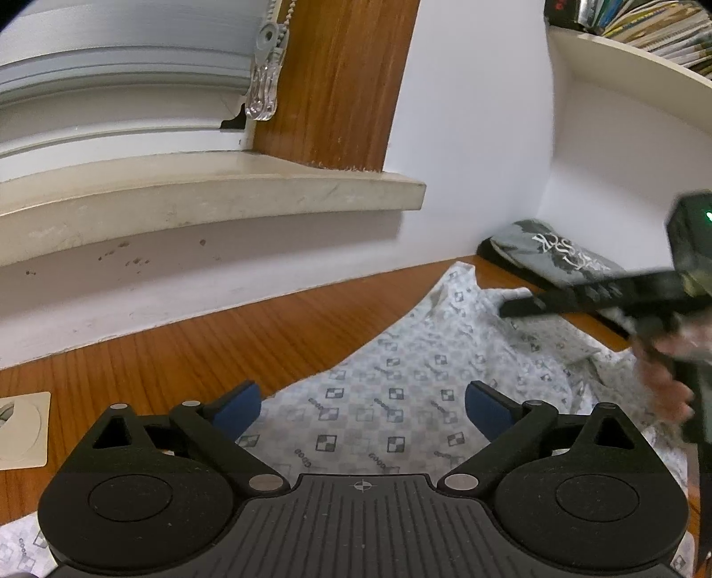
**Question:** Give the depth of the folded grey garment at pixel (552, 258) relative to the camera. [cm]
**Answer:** about 47.5 cm

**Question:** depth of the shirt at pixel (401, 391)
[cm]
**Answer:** about 20.1 cm

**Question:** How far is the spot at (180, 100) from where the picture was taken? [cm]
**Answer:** about 21.7 cm

